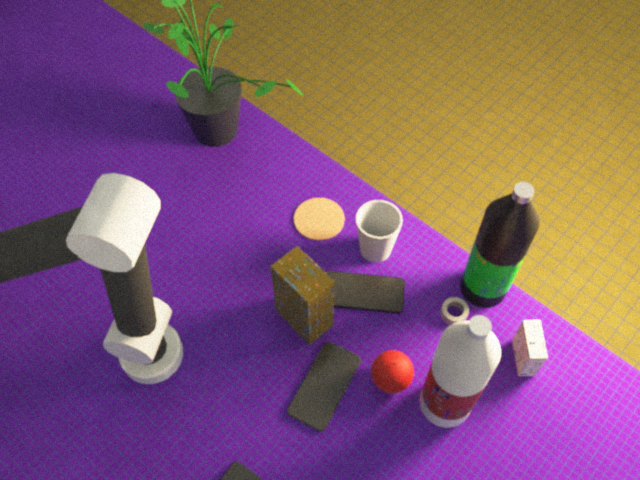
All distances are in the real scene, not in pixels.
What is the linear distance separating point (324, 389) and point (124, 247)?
517mm

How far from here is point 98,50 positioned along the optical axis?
1.639m

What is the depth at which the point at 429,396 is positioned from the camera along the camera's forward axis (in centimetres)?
108.7

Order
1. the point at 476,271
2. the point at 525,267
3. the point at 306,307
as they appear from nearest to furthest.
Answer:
the point at 306,307 < the point at 476,271 < the point at 525,267

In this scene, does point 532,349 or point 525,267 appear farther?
point 525,267

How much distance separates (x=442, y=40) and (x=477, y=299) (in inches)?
65.12

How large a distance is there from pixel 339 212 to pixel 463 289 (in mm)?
294

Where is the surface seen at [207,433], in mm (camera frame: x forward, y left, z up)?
(1141, 190, -327)

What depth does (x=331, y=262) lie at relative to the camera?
1.319 meters

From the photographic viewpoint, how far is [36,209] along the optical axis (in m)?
1.389

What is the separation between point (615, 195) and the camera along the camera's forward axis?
2.231 m

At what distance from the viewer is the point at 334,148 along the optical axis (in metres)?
2.344

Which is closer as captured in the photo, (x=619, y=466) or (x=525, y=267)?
(x=619, y=466)

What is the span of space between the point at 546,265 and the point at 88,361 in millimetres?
1426

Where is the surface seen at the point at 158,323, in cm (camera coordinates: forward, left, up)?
(110.2, 26.3, -13.6)

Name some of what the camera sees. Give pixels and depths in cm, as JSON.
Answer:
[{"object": "box", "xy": [303, 294], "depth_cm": 109.1}]

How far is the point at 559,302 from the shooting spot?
6.634ft

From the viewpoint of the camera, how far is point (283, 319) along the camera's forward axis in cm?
125.4
